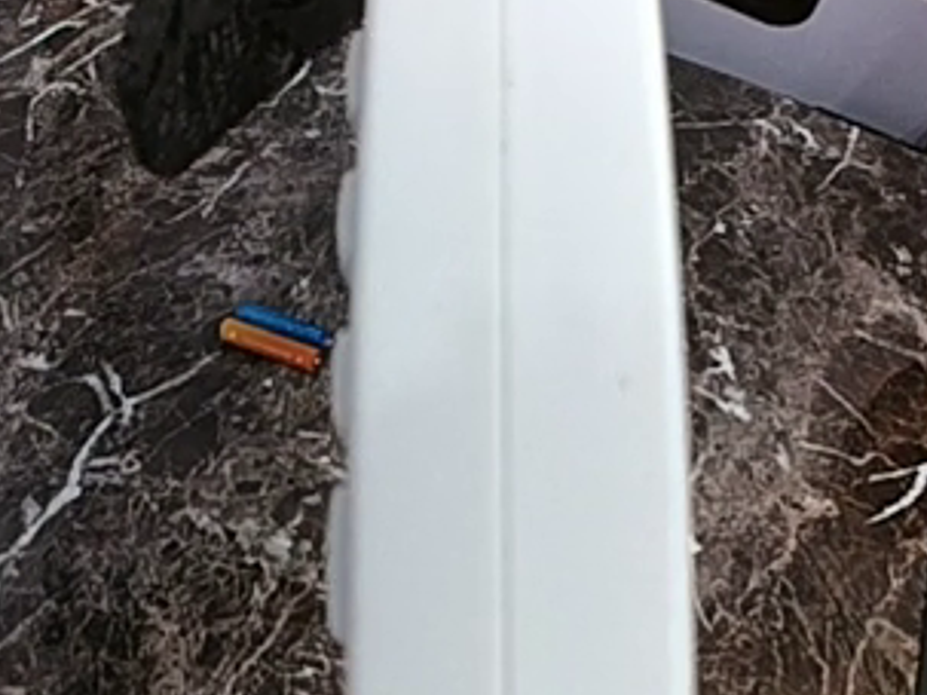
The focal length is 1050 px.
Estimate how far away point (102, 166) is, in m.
0.49
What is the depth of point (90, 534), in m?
0.36
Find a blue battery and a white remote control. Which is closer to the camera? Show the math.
Blue battery: at (270, 319), depth ≈ 42.9 cm
White remote control: at (509, 518), depth ≈ 5.6 cm
Compare the depths: 5.6 < 42.9
Closer: white remote control
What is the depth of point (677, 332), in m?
0.06
